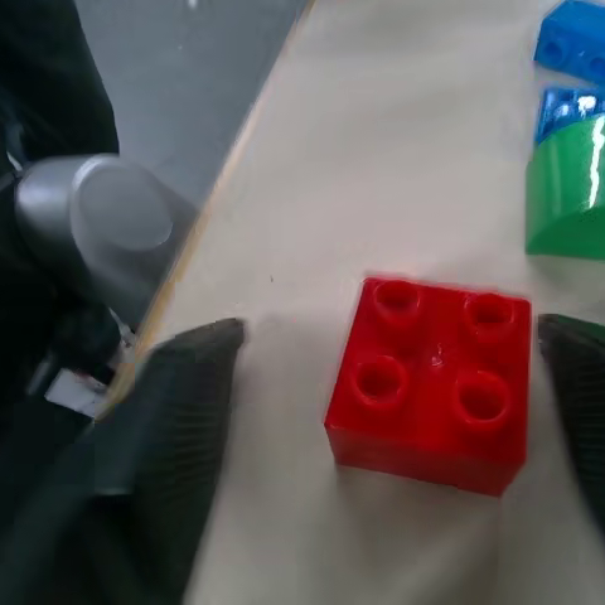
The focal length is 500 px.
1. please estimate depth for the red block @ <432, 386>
3.2 in
